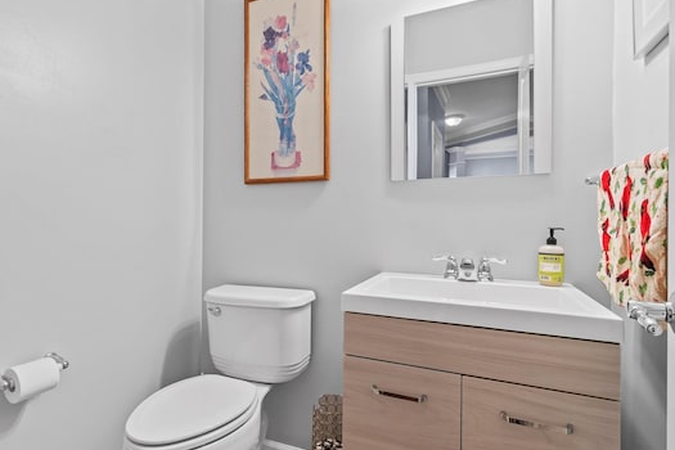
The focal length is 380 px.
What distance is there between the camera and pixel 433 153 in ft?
4.88

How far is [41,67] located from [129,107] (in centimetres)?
33

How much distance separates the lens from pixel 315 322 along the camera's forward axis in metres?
1.62

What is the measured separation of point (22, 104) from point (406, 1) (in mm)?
1390

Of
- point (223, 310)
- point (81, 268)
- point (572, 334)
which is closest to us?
point (572, 334)

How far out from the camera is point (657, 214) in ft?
2.60

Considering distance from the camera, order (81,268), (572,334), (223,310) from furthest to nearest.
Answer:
1. (223,310)
2. (81,268)
3. (572,334)

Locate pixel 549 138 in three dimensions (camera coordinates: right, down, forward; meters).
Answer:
(0.71, -0.29, 1.34)

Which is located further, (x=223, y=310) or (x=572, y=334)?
(x=223, y=310)

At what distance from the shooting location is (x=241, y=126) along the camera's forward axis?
1789mm

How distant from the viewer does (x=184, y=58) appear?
5.70ft

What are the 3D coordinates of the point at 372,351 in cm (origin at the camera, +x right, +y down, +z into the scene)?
(10, 37, 110)

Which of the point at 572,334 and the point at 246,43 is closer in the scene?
the point at 572,334

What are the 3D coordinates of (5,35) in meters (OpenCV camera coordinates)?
(-0.99, -0.56, 1.06)

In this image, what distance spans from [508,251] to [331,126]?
846mm

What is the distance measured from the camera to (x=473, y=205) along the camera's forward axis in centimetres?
144

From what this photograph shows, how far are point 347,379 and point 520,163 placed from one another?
938 millimetres

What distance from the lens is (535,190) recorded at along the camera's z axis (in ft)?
4.49

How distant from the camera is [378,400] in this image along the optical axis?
3.55 ft

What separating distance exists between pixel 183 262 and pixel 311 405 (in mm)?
875

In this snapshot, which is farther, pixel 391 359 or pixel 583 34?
pixel 583 34

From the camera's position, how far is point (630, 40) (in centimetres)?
115

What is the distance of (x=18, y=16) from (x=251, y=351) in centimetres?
135
